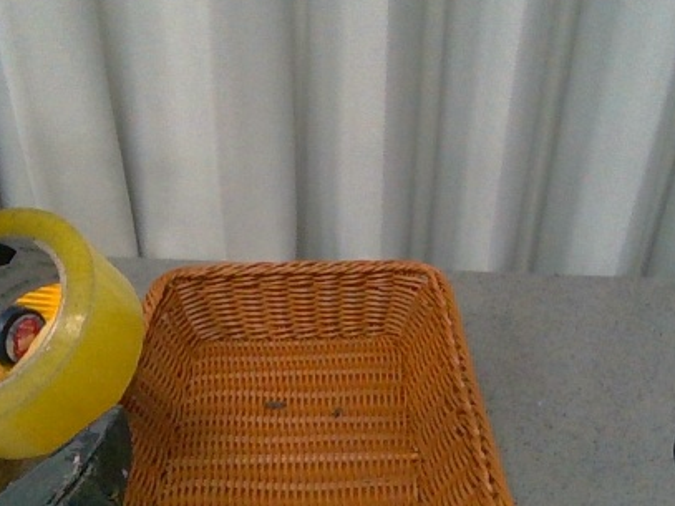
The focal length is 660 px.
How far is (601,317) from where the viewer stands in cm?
62.9

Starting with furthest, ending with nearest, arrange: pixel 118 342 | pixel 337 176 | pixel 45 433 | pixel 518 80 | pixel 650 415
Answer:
pixel 337 176 → pixel 518 80 → pixel 650 415 → pixel 118 342 → pixel 45 433

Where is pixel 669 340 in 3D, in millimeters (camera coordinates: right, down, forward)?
(301, 80, 594)

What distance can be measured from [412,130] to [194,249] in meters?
0.266

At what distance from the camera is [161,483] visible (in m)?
0.422

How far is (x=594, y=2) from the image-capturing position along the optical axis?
0.604 metres

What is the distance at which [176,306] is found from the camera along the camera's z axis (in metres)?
0.544

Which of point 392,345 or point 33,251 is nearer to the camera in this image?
point 33,251

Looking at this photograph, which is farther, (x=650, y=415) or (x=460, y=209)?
(x=460, y=209)

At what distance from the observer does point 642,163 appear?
63.0 cm

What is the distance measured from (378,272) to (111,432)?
0.477m

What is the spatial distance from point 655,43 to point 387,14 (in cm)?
23.7

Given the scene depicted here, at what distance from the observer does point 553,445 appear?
1.555ft

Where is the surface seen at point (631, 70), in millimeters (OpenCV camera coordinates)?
(266, -165, 602)

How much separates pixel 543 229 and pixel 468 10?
245mm

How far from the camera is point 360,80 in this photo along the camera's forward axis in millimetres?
619

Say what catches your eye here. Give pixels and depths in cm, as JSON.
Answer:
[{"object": "tape", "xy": [53, 369], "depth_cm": 27.4}, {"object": "basket", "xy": [304, 498], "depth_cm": 41.4}]

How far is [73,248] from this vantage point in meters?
0.306
